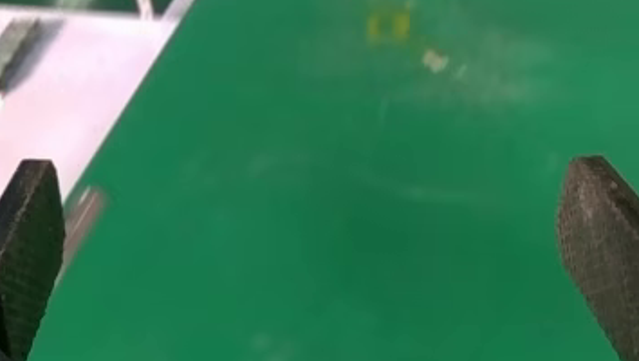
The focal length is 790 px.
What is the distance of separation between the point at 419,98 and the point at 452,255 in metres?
0.13

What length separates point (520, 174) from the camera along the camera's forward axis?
0.45 m

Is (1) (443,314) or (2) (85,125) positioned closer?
(1) (443,314)

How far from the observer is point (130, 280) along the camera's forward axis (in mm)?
391

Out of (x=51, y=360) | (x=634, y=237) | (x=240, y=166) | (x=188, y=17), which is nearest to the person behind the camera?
(x=634, y=237)

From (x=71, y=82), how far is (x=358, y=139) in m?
0.34

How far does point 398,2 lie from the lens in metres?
0.58

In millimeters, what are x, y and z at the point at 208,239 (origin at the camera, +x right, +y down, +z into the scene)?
(-59, 30, 412)

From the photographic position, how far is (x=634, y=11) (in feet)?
1.86

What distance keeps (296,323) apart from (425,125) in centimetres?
16.7

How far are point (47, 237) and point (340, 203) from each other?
0.30 metres

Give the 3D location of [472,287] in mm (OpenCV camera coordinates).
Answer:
(73, 51, 391)

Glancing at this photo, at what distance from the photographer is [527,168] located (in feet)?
1.50

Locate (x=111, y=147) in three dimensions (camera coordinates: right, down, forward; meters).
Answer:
(-0.126, -0.020, 0.466)

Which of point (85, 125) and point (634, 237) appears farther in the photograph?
point (85, 125)

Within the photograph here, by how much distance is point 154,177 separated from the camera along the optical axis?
0.45 metres

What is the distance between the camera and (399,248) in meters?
0.41

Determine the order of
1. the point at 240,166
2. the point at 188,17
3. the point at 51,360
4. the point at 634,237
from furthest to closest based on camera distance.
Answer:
the point at 188,17, the point at 240,166, the point at 51,360, the point at 634,237

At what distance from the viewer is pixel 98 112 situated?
2.164 feet

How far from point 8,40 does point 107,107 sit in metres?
0.14

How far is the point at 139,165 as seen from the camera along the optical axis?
454 millimetres

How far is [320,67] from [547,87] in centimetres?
14.6

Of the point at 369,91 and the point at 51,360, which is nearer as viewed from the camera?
the point at 51,360
